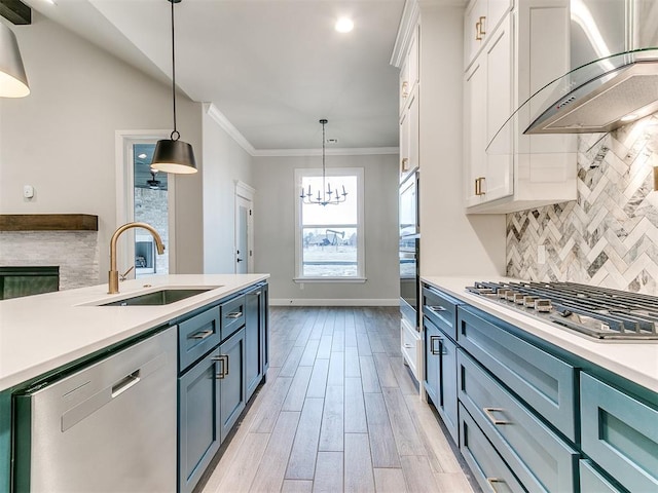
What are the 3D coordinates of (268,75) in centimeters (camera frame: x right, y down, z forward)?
(-63, -179, 362)

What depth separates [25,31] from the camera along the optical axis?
4125mm

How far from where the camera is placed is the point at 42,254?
4.18m

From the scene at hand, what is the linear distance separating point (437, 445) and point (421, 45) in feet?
8.64

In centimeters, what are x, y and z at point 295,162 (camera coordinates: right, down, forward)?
(-62, -154, 639)

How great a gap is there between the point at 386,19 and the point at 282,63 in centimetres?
111

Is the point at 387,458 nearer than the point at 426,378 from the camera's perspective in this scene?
Yes

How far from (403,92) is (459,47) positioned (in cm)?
66

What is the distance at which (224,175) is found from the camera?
16.3 ft

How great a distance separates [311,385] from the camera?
2.78 meters

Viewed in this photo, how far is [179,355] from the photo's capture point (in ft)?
4.38

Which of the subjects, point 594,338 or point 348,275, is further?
point 348,275

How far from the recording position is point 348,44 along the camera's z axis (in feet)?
10.1

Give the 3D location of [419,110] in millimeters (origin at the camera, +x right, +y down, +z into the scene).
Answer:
(666, -998, 2539)

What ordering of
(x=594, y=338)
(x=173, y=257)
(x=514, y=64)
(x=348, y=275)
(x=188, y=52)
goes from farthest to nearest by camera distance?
(x=348, y=275), (x=173, y=257), (x=188, y=52), (x=514, y=64), (x=594, y=338)

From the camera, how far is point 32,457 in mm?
716

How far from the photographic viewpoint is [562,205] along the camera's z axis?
1961 mm

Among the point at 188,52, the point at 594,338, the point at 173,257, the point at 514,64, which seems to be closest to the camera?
the point at 594,338

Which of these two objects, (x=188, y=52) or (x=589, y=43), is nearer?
(x=589, y=43)

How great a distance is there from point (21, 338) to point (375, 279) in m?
5.64

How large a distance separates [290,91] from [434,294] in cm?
297

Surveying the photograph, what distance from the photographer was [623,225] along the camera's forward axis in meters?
1.54

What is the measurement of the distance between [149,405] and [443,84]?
2.61 metres
